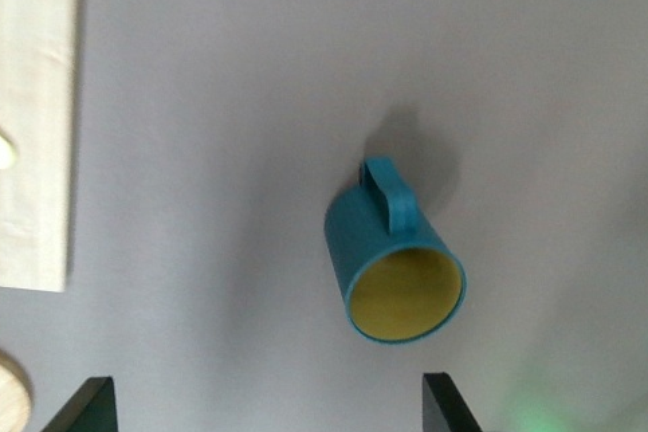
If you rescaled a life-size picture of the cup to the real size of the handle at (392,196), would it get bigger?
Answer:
No.
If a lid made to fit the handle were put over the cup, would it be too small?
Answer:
Yes.
